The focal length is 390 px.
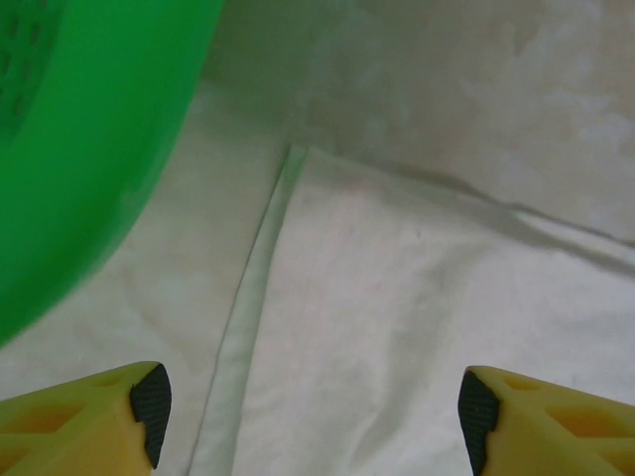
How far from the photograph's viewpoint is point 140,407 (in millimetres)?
80

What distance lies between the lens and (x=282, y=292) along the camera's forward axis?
147mm

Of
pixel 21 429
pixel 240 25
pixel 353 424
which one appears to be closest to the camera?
pixel 21 429

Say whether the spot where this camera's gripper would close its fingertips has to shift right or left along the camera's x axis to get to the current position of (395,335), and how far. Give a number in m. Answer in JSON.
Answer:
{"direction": "right", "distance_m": 0.032}

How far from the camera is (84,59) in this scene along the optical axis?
12.4cm

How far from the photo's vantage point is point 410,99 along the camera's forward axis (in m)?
0.141

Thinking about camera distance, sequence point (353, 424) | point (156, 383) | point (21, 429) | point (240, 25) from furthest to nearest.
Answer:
point (353, 424), point (240, 25), point (156, 383), point (21, 429)

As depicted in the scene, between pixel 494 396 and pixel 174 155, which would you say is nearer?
pixel 494 396

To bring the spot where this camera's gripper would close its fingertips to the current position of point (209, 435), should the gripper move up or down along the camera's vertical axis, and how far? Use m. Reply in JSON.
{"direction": "down", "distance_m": 0.043}

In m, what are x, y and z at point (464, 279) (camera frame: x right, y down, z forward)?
(0.060, 0.015, 0.152)

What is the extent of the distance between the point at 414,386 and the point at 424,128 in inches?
3.97

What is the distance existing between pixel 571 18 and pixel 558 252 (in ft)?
0.283

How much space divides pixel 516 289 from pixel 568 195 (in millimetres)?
41

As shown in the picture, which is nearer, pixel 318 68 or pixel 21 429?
pixel 21 429

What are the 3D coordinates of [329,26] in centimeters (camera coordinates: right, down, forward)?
(0.7, -7.5, 13.5)

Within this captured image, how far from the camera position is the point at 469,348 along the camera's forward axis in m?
0.156

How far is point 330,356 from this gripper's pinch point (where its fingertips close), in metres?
0.060

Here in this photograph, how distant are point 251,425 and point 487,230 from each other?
0.120 m

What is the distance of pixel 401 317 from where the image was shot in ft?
0.499

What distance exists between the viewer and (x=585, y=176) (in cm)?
14.9

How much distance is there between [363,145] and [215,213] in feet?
0.194

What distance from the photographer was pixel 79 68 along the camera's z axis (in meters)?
0.125

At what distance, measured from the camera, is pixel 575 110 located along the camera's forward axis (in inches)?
5.71

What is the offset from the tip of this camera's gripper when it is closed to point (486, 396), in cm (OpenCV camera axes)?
(3.6, -0.2, -1.3)

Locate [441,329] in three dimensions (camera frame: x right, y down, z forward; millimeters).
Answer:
(51, 35, 154)

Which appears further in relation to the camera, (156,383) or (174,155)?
(174,155)

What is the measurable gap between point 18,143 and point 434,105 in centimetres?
14.5
